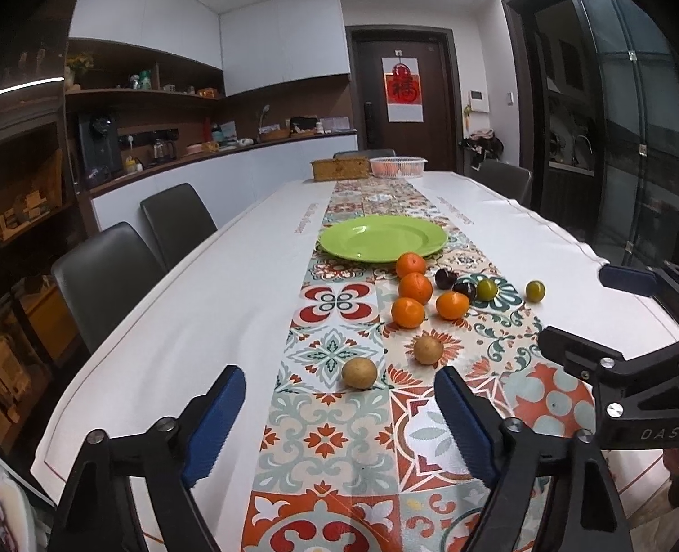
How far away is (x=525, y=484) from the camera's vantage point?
40 mm

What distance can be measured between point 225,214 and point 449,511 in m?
1.761

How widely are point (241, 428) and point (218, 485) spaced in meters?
0.054

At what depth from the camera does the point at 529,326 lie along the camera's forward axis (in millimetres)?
251

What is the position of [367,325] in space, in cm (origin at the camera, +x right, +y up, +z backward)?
(2.9, -5.2, -28.9)

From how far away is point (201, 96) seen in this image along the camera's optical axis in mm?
1562

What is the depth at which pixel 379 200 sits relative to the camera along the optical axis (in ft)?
2.536

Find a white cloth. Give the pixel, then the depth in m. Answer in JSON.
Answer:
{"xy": [198, 304], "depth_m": 0.364}

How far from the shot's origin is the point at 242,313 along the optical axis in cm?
33.4

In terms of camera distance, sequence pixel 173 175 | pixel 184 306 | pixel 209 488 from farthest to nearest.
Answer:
pixel 173 175
pixel 184 306
pixel 209 488

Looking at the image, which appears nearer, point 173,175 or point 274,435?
point 274,435

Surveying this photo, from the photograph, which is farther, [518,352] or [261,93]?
[261,93]

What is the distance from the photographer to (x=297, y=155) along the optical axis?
2.014 meters

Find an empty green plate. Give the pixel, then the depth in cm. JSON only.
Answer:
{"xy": [382, 238], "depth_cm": 49.0}

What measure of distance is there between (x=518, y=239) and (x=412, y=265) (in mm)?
297

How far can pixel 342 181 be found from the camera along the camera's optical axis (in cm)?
117.7

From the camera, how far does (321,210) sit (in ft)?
2.399

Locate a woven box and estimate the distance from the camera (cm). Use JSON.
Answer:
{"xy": [341, 168], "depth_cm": 116.1}

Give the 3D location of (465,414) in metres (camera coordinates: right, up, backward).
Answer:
(0.042, -0.045, -0.076)

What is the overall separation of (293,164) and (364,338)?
6.715 ft
